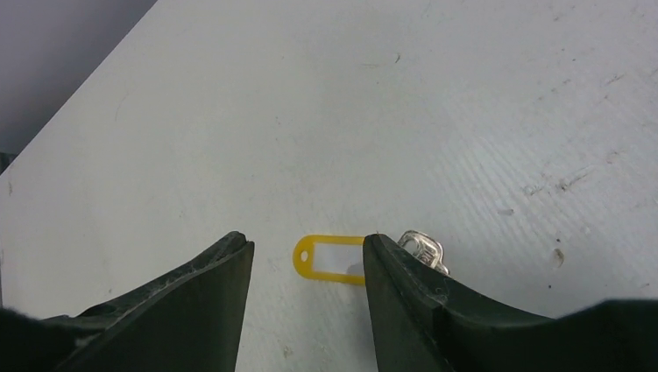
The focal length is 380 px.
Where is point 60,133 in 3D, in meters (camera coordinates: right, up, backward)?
(-0.249, 0.049, -0.341)

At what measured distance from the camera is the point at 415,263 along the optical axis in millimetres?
105

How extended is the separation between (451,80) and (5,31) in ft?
1.241

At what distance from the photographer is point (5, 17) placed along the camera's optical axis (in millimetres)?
310

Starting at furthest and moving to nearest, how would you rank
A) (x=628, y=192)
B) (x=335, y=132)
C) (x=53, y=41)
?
(x=53, y=41)
(x=335, y=132)
(x=628, y=192)

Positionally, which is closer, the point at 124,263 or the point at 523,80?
the point at 523,80

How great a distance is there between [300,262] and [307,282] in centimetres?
1.1

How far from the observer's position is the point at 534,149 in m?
0.153

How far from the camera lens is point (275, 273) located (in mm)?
198

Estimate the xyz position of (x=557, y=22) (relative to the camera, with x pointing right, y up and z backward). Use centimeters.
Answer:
(9.3, 6.7, -15.8)

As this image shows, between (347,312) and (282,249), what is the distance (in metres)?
0.048

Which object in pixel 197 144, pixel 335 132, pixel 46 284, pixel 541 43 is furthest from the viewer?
pixel 46 284

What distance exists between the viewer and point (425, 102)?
17.8 centimetres

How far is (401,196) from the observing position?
174 millimetres

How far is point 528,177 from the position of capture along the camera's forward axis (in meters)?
0.151

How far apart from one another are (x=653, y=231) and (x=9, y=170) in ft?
1.668

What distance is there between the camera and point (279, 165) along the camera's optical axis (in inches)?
8.30

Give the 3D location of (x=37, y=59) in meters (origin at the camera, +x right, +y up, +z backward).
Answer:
(-0.279, 0.121, -0.350)

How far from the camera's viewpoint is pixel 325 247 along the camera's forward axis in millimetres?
187

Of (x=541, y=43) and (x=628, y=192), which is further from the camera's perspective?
(x=541, y=43)

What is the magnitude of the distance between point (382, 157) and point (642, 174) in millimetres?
97

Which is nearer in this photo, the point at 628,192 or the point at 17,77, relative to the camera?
the point at 628,192
